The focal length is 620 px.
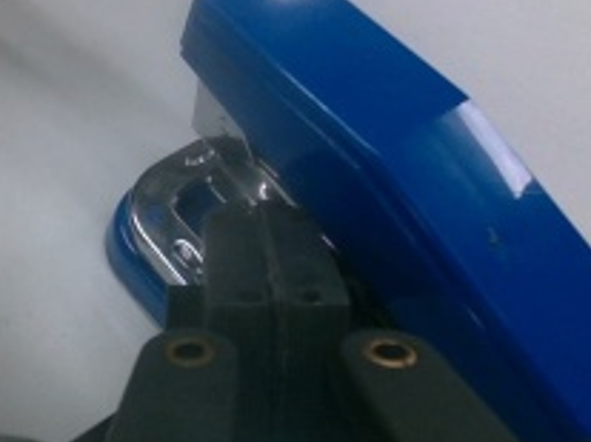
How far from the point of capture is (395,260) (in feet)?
0.263

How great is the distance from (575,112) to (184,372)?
16.1cm

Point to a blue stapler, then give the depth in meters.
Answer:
(438, 172), 0.090 meters

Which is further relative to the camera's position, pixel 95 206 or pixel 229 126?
pixel 95 206

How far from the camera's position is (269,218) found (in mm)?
92

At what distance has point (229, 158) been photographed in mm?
111

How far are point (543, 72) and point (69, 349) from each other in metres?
0.159

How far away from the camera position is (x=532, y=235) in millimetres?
91

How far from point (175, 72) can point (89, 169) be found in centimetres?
4.2

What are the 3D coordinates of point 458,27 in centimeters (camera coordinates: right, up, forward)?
(5.0, 6.1, 20.4)

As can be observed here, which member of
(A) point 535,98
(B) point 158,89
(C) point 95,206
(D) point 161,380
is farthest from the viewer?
(A) point 535,98

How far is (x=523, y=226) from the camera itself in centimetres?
9.1

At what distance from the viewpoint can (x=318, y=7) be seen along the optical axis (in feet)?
0.324

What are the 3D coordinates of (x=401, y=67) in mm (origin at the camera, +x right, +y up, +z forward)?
(15, 23, 96)

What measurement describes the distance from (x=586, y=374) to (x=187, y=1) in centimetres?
15.3

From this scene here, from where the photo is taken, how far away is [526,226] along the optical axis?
0.091m

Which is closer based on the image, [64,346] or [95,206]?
[64,346]

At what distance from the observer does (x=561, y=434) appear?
0.076m
